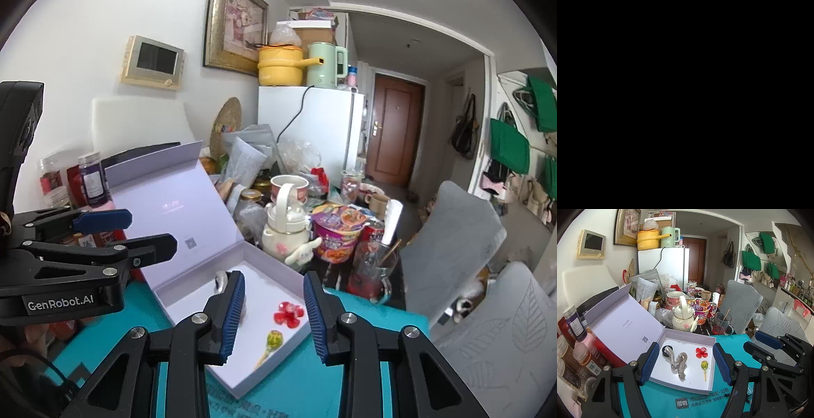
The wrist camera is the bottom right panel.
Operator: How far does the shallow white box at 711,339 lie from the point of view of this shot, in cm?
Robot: 39.3 cm or so.
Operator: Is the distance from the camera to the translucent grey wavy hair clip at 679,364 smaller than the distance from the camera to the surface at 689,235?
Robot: yes
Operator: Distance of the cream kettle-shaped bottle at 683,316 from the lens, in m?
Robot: I'd say 0.385 m.
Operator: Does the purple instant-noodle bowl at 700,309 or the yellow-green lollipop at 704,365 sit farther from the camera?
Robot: I'd go with the purple instant-noodle bowl.
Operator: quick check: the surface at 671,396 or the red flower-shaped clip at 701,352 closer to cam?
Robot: the surface at 671,396
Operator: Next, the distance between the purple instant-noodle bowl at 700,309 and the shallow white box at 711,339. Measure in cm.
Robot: Roughly 17.2 cm.
